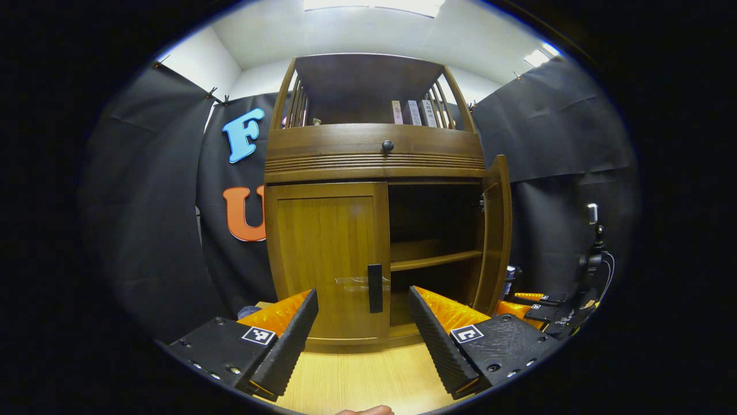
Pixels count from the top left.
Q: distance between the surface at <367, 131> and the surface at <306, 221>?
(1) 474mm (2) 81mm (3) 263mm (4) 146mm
3
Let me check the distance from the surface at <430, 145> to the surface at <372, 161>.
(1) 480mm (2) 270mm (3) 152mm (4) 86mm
3
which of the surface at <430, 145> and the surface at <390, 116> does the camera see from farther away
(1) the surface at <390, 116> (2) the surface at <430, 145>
1
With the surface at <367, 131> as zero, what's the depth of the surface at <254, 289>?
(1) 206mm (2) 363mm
2
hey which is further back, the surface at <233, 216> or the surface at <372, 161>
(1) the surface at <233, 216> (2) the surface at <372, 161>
1
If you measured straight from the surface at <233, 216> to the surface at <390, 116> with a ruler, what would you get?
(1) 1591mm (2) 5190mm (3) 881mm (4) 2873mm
3
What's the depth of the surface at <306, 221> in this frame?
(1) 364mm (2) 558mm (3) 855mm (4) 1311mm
1
